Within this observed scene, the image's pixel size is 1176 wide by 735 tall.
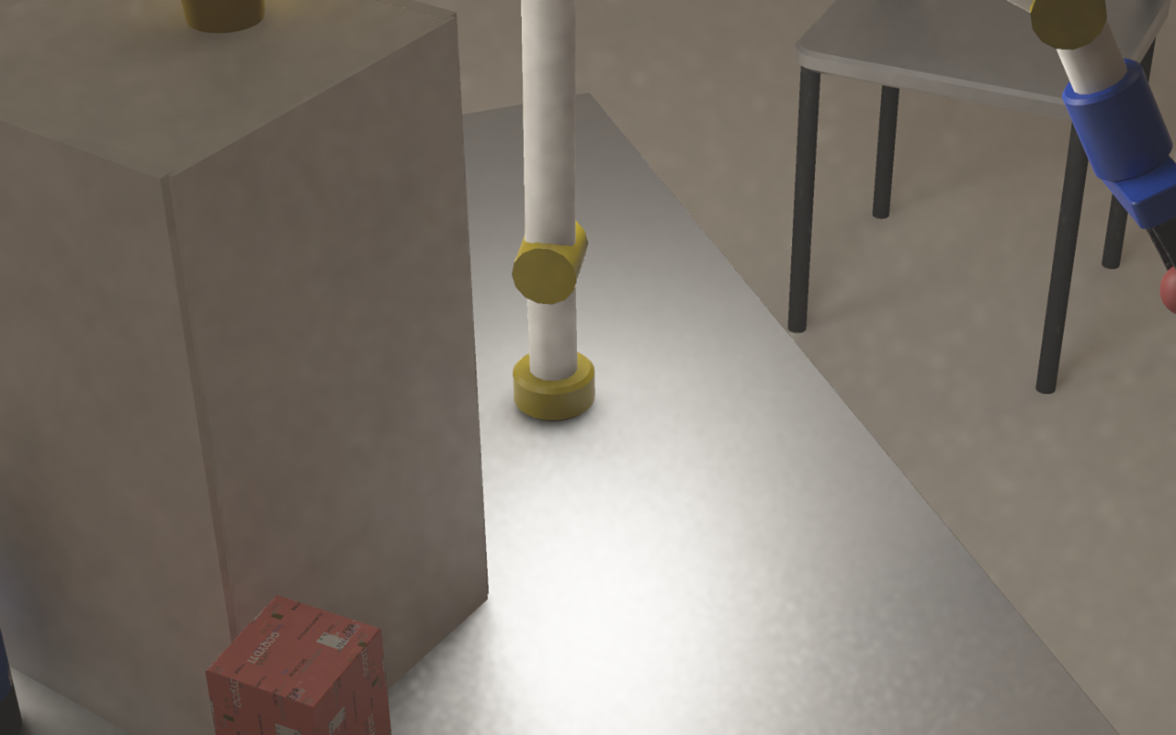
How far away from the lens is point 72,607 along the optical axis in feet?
4.477

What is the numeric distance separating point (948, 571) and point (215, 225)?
690 mm

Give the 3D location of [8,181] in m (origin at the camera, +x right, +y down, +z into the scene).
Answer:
(-0.342, -0.110, 1.161)

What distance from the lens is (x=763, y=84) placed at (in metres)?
3.654

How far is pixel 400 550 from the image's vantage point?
139.1 cm

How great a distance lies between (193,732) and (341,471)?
0.710 ft

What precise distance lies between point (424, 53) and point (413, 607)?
1.382ft

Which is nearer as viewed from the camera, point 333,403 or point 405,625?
point 333,403

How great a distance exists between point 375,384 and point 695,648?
0.341 metres

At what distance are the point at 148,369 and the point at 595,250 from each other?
83.8 centimetres

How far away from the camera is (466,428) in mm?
1414

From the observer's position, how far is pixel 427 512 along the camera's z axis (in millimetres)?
1406

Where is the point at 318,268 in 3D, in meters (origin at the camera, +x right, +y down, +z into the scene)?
(-0.166, -0.061, 1.212)

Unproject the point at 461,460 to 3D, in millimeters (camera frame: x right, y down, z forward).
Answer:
(-91, 67, 1423)

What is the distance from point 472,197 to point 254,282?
0.896m

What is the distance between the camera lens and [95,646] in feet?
4.501

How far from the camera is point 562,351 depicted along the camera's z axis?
1.689 meters

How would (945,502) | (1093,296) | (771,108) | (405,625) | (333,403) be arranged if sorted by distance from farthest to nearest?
(771,108) > (1093,296) > (945,502) > (405,625) > (333,403)

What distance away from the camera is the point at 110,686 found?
4.550 ft

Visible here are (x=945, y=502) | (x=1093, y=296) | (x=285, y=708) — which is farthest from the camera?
(x=1093, y=296)

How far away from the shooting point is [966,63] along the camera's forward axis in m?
2.652
